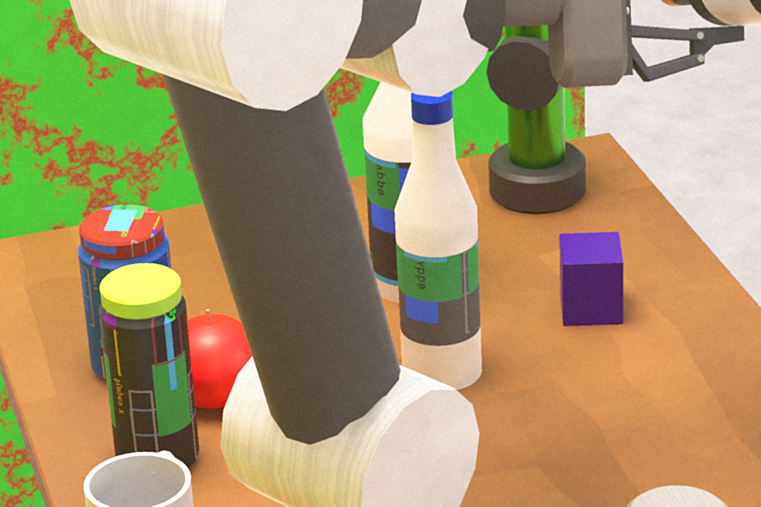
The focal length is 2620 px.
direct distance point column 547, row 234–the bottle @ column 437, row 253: 0.3 metres.
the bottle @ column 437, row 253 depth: 1.9 metres.
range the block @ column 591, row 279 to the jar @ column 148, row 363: 0.4 metres.
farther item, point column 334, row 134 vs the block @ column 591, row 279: The block @ column 591, row 279.
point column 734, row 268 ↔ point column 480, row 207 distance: 1.7 metres.
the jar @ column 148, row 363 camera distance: 1.8 metres.
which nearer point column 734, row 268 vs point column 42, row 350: Point column 42, row 350.
